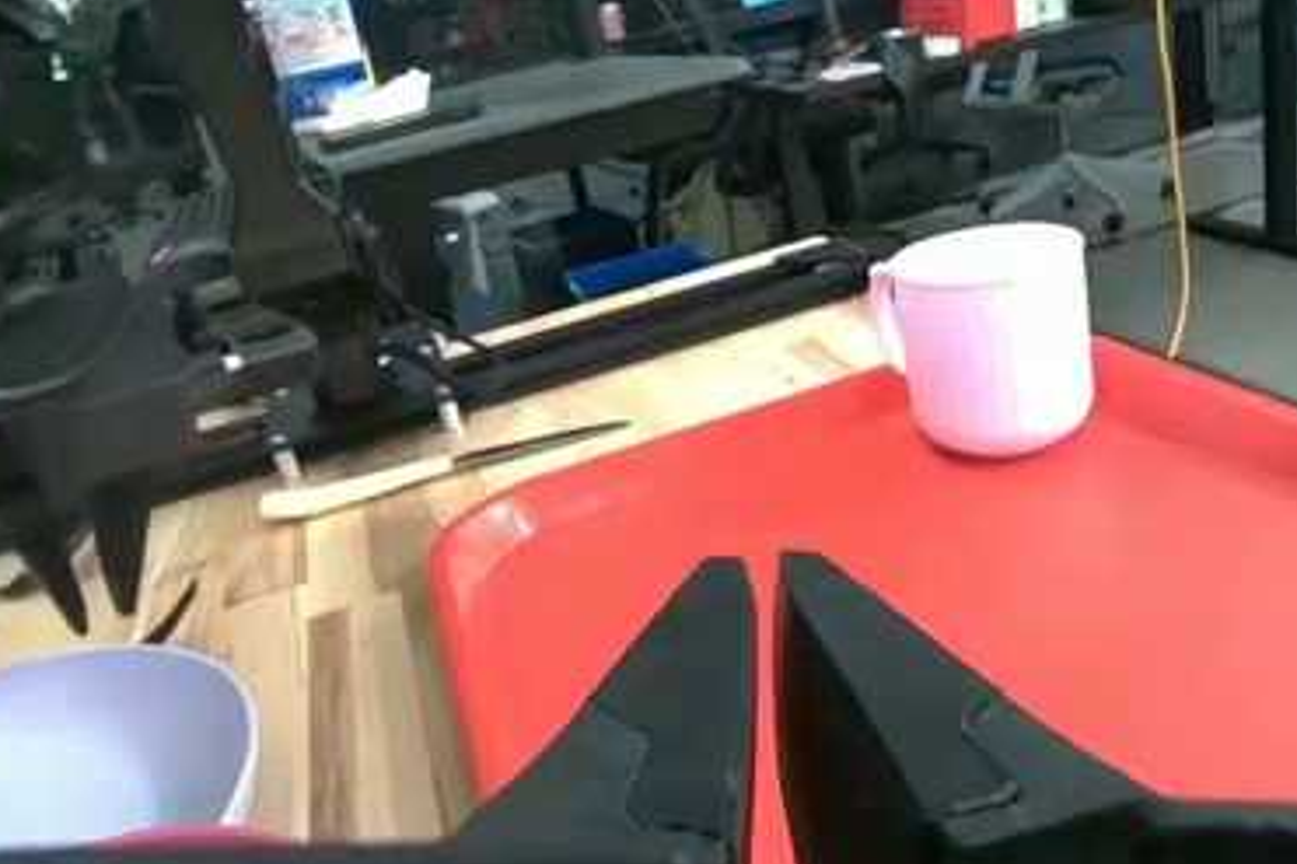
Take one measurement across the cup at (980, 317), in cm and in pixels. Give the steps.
Physical span ≈ 11.3 cm
Edge pixels: (973, 230), (993, 457)
Apparent span = √((993 - 973)² + (457 - 230)²) = 228 px
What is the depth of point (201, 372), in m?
0.348
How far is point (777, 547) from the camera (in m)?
0.498
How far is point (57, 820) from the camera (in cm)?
42.7
